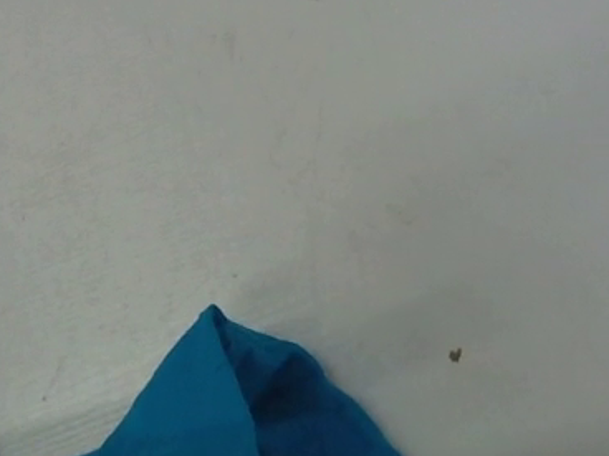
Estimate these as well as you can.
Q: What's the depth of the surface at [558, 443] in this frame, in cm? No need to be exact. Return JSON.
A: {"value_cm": 29}
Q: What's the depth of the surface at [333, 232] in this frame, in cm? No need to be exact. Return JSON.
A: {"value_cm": 32}
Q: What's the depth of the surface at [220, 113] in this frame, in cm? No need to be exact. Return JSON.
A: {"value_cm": 34}
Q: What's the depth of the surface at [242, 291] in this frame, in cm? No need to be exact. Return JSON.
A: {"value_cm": 32}
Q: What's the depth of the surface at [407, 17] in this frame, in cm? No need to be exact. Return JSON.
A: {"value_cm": 34}
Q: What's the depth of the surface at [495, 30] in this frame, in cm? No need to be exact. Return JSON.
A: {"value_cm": 34}
